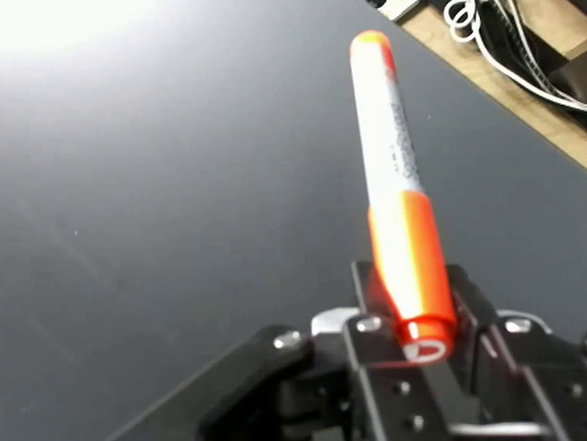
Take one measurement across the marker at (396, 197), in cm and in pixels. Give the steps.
Physical span ≈ 1.6 cm
Edge pixels: (369, 203), (424, 191)
Apparent span = √((424 − 369)² + (203 − 191)²) = 56 px
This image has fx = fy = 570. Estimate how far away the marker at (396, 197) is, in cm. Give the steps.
Depth = focal length × physical span / apparent span = 570 × 1.6 / 56 = 16.3 cm
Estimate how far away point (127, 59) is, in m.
0.37
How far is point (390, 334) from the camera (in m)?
0.12
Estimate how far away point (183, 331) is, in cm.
38.6
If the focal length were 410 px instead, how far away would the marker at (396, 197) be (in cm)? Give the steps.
Depth = focal length × physical span / apparent span = 410 × 1.6 / 56 = 11.7 cm
